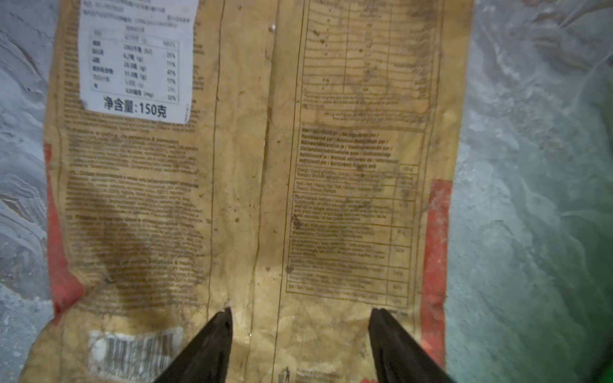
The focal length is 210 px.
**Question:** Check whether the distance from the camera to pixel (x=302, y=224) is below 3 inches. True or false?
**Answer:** False.

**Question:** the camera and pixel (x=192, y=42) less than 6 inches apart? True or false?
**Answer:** True.

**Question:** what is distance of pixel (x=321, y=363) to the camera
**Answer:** The camera is 4.2 inches from pixel (x=321, y=363).

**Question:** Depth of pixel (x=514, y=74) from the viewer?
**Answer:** Its depth is about 4.5 inches.

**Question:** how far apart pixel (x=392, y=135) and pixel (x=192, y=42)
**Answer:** Roughly 4.2 inches in a straight line.

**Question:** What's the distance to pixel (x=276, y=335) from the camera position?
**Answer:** The depth is 4.4 inches.

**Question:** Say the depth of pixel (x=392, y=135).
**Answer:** Approximately 4.3 inches.

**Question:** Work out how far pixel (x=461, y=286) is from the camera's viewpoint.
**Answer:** Roughly 4.6 inches from the viewpoint.

